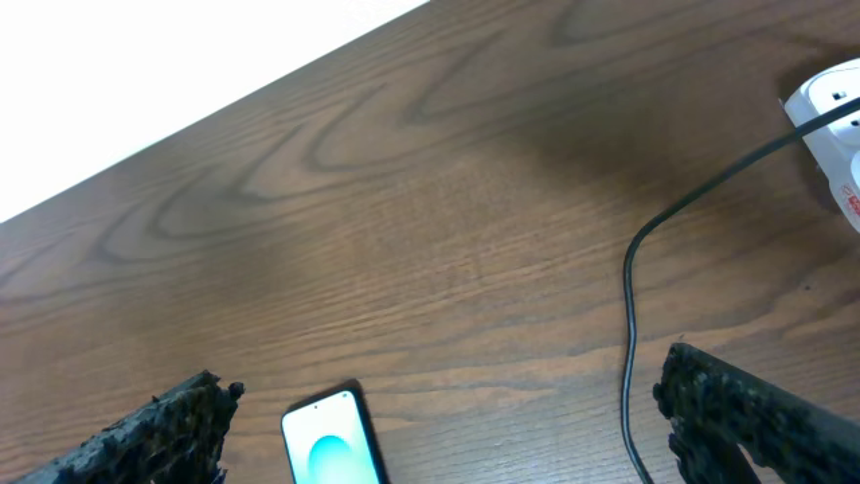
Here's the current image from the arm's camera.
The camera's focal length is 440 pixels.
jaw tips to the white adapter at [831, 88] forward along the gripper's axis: 19.8 cm
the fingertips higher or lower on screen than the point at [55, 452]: higher
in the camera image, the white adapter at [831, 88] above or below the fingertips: above
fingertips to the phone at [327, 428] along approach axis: 17.6 cm
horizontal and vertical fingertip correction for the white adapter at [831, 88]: right: 23.6 cm; up: 4.7 cm
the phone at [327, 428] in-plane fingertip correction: left: 7.8 cm; down: 20.4 cm
